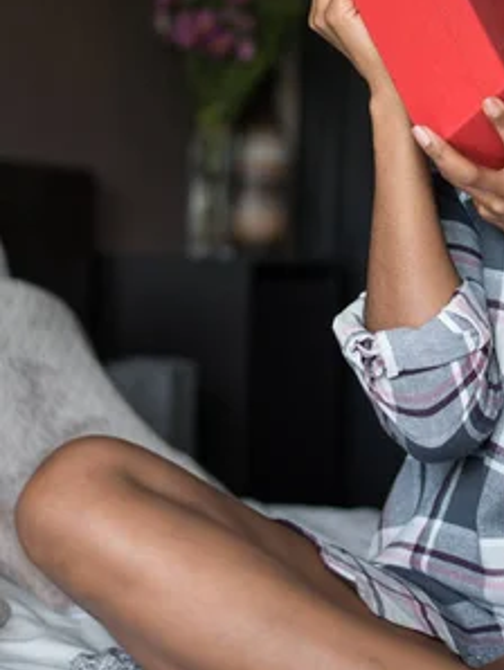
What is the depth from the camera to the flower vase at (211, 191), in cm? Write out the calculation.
Edges: (209, 127), (208, 256)
True size parallel to the image plane ~ 25.6 cm
Size in pixels = sqrt((209 - 208)**2 + (256 - 127)**2) = 129 px
Focal length ~ 1720 px
Depth = focal length * true size / size in pixels = 1720 * 25.6 / 129 = 341.3 cm
